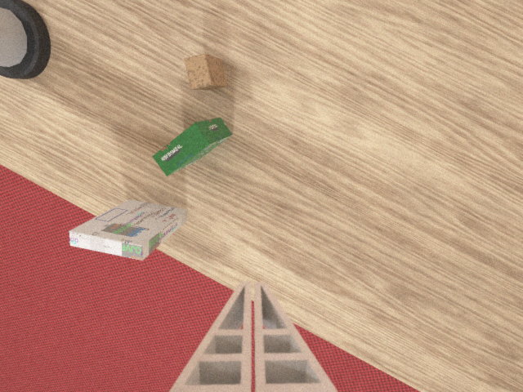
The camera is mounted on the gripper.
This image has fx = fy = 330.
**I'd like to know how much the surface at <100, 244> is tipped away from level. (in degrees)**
0 degrees.

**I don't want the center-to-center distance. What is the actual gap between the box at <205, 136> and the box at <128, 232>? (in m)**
0.06 m.

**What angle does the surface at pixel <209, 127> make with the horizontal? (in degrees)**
90 degrees.

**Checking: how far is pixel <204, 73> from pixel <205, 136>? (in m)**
0.06 m.

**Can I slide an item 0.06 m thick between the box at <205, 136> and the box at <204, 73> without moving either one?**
No.

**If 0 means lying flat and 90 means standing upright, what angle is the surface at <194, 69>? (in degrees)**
0 degrees.

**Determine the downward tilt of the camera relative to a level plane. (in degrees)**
70 degrees.

